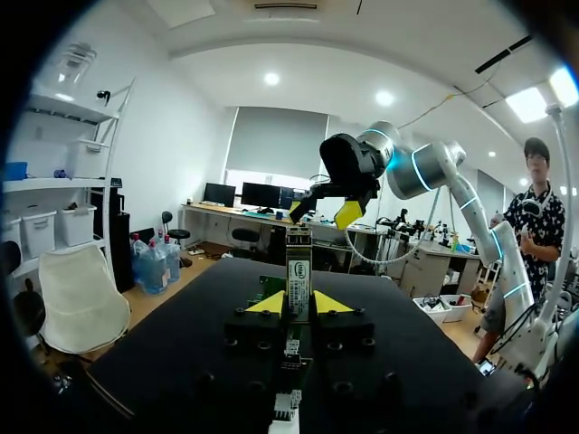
Compared with the module at [298, 268], is the spot at pixel [255, 245] closer to the camera?
[A] Yes [B] No
=> B
distance from camera to the spot at pixel [440, 248]?
[A] 11.8 ft [B] 6.2 ft
=> B
Check which of the spot at pixel [346, 89] and the spot at pixel [185, 152] is farther from the camera.
[A] the spot at pixel [346, 89] [B] the spot at pixel [185, 152]
=> B
Depth check: is the spot at pixel [437, 242] in front of the spot at pixel [350, 278] from the camera's point of view?
[A] Yes [B] No
=> B
Camera-to-spot at pixel [172, 206] range?
[A] 4.6 ft [B] 12.3 ft [C] 7.5 ft
=> C
Please give distance of the spot at pixel [255, 245] from the module at [298, 268].
[A] 9.5 ft [B] 18.9 ft
=> A
Measure how far the spot at pixel [172, 206] and the spot at pixel [437, 242] are from each other.
[A] 22.8 ft [B] 4.3 ft [C] 13.0 ft [D] 7.4 ft
=> C
How far off is the spot at pixel [350, 278] from the spot at pixel [346, 89]?
[A] 7.6 ft [B] 4.0 ft
=> A
